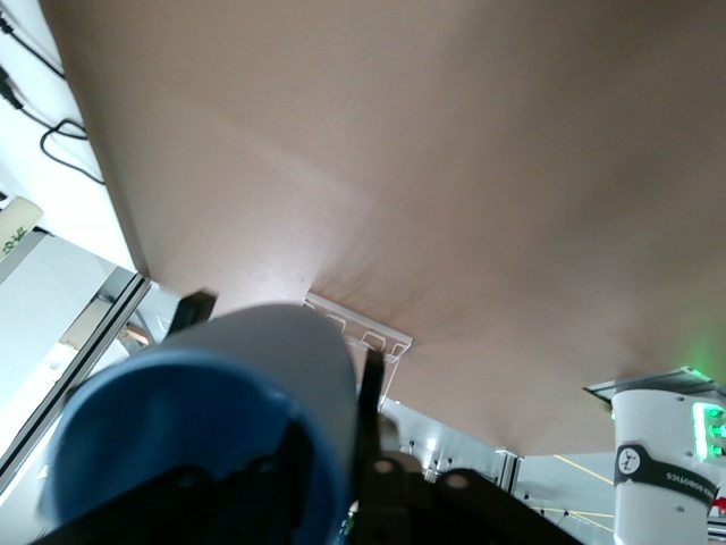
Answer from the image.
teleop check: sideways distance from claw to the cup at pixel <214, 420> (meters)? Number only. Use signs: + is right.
-0.054
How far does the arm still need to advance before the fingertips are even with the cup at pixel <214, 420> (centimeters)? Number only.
2.4
